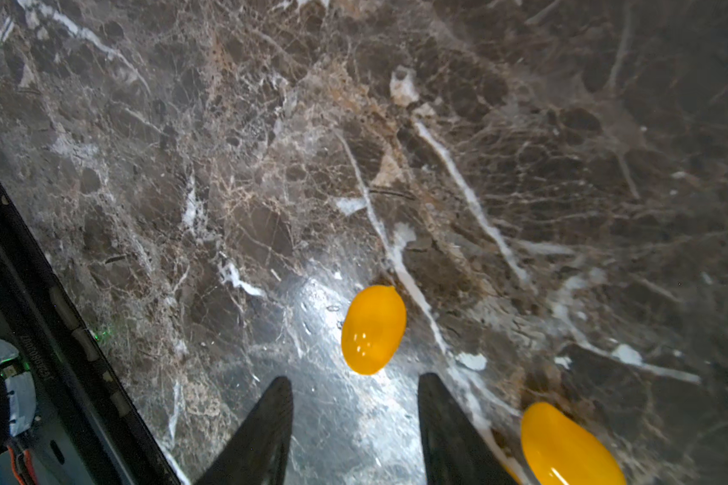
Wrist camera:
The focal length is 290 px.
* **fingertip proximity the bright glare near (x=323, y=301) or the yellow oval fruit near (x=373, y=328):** The yellow oval fruit.
